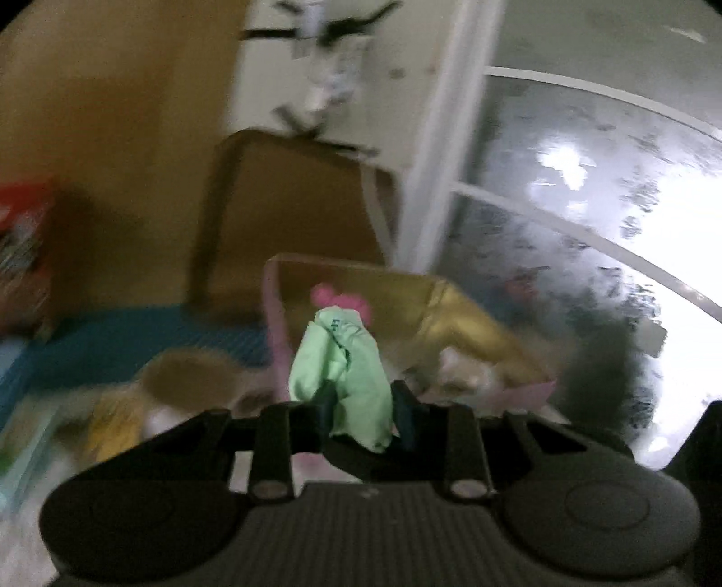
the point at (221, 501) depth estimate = 5 cm
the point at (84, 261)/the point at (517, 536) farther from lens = the point at (84, 261)
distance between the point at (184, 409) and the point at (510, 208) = 57 cm
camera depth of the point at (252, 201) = 44 cm
